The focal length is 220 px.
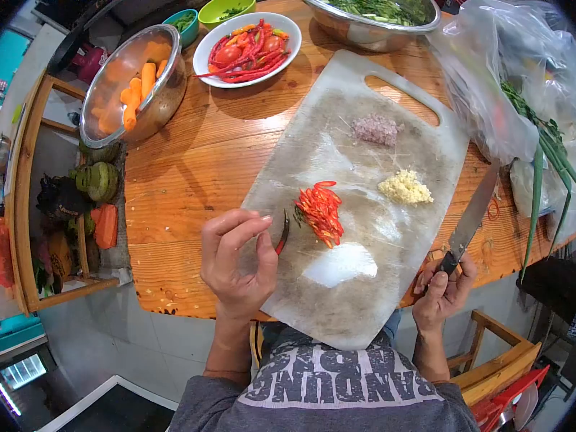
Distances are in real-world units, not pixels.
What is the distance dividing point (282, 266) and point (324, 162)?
0.458ft

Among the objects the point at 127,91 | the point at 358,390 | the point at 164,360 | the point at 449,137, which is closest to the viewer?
the point at 358,390

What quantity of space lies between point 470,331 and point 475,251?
1106mm

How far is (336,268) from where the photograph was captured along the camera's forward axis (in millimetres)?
265

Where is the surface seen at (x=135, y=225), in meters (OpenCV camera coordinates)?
(-0.256, 0.015, 0.306)

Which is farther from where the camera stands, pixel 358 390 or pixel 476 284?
pixel 476 284

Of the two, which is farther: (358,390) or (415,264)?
(415,264)

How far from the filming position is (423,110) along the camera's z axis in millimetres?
257

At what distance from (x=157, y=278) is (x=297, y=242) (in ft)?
0.77

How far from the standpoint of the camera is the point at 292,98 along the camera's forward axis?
282 mm

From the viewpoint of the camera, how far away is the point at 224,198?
0.29m

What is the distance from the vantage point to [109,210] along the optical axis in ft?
3.32

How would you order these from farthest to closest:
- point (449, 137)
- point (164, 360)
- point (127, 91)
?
point (164, 360), point (127, 91), point (449, 137)

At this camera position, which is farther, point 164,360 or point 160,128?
point 164,360

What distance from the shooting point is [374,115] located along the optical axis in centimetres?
25.4

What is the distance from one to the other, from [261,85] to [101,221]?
1.40m

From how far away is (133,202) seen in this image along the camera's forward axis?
0.31m

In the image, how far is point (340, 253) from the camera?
264 mm

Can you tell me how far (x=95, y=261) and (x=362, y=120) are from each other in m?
1.56

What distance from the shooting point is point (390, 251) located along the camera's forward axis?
258mm

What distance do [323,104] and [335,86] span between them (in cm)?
3.6

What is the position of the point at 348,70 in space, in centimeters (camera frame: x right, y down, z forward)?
(8.8, -21.0, 26.2)

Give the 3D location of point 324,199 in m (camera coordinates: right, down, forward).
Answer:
(0.043, -0.019, 0.257)
